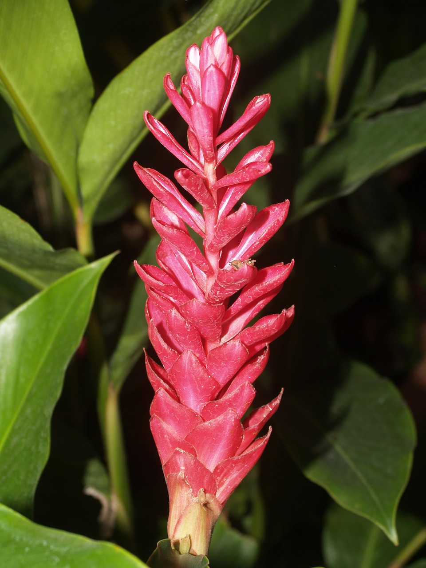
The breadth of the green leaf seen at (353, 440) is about 7.2 cm.
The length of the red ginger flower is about 20.3 cm.
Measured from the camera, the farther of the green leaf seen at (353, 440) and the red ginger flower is the green leaf.
